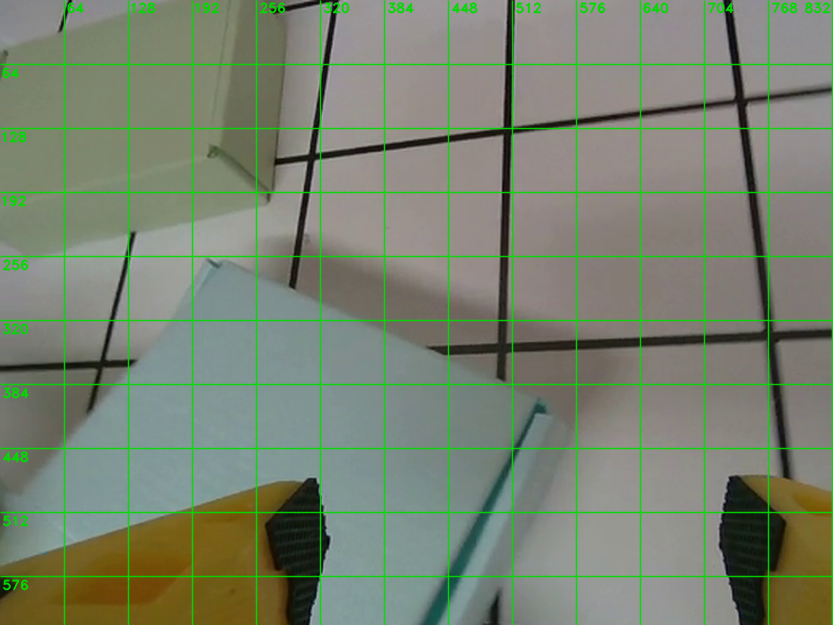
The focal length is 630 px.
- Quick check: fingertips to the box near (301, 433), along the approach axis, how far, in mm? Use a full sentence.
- Along the tool axis, the box near (301, 433) sits beyond the tool tip by 96 mm.
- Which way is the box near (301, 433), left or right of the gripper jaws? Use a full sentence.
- Measured against the claw, the box near (301, 433) lies left.
